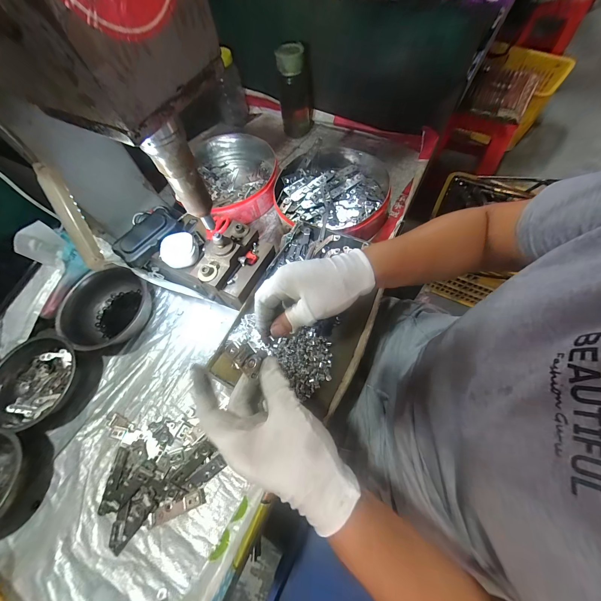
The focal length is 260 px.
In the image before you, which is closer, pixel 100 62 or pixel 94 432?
pixel 100 62

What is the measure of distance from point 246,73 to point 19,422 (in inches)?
34.61

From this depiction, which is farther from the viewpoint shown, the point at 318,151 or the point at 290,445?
the point at 318,151

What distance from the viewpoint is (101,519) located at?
37.2 centimetres

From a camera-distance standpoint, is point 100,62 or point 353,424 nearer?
point 100,62

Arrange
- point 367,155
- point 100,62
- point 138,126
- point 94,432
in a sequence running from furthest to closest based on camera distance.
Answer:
point 367,155 > point 94,432 > point 138,126 > point 100,62

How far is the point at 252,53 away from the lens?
2.026 ft

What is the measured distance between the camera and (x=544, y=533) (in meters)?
0.18

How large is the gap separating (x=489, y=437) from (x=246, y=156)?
2.450 feet

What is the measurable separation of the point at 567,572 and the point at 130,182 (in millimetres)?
648

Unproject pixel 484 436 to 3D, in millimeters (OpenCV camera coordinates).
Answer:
(167, 123, 239)

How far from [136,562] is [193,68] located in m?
0.56

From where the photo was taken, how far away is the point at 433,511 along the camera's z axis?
0.35 m

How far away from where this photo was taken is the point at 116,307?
52.7 cm

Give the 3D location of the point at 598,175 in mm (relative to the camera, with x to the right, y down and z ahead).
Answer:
(281, -117, 247)

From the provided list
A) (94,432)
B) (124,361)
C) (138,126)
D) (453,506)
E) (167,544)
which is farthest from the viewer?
(124,361)

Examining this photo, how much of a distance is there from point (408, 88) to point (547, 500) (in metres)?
0.87

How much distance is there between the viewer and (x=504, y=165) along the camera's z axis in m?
1.85

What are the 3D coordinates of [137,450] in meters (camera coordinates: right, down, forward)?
(-0.243, 0.224, 0.393)

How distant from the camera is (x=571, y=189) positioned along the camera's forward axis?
0.846 ft

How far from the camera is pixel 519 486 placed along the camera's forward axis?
199 mm

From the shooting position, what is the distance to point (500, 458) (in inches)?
8.59

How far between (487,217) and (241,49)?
686 millimetres
